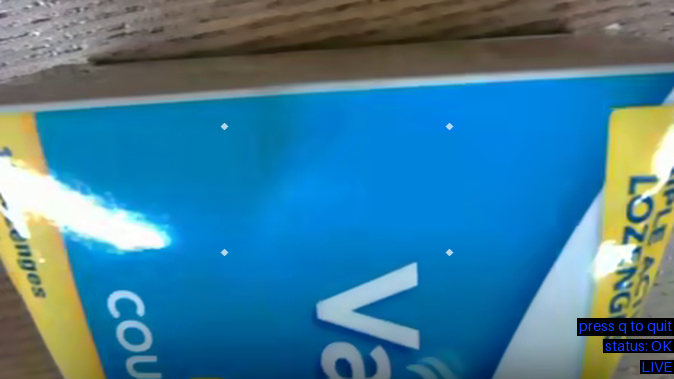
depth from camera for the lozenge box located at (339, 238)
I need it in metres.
Roughly 0.052 m.
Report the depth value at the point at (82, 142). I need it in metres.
0.050 m or so.
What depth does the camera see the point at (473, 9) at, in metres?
Roughly 0.070 m from the viewpoint.
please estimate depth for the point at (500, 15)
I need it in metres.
Somewhere near 0.070 m.
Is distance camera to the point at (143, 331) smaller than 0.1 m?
Yes
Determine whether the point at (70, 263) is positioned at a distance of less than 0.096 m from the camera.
Yes
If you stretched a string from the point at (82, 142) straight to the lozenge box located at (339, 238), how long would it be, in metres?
They're about 0.028 m apart.
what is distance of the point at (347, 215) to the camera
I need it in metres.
Roughly 0.051 m from the viewpoint.
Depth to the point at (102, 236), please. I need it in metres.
0.053 m from the camera.
